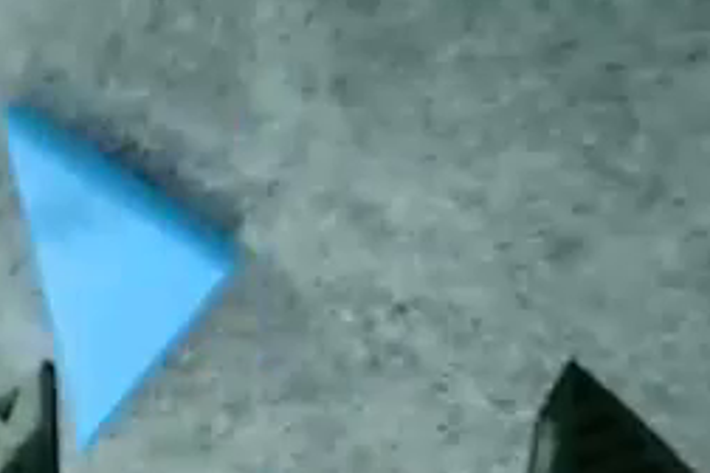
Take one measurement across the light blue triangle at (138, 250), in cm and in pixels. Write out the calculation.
Actual size ≈ 2.5 cm
Endpoints: (38, 276), (229, 228)
Size in pixels = sqrt((229 - 38)^2 + (276 - 228)^2) = 197 px
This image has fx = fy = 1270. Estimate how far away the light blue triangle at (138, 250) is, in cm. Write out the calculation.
Depth = focal length * actual size / size in pixels = 1270 * 2.5 / 197 = 16.1 cm
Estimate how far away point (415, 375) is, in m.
0.168
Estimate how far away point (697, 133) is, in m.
0.155
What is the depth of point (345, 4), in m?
0.150
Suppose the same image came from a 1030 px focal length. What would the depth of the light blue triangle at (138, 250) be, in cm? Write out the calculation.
Depth = focal length * actual size / size in pixels = 1030 * 2.5 / 197 = 13.1 cm
